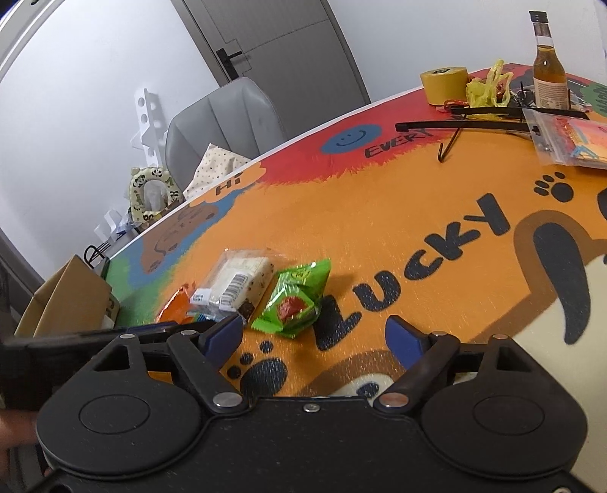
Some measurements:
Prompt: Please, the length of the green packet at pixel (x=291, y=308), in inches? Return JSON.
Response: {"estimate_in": 2.2}

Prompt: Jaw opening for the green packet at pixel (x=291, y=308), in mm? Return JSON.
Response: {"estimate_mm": 33}

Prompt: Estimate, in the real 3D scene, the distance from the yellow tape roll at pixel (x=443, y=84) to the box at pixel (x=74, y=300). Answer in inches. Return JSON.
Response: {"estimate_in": 23.0}

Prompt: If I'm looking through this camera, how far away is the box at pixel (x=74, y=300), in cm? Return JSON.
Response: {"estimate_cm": 24.8}

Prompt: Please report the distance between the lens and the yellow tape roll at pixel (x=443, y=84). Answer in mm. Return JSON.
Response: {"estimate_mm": 344}

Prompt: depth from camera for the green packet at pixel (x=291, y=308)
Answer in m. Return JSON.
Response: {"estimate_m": 0.178}

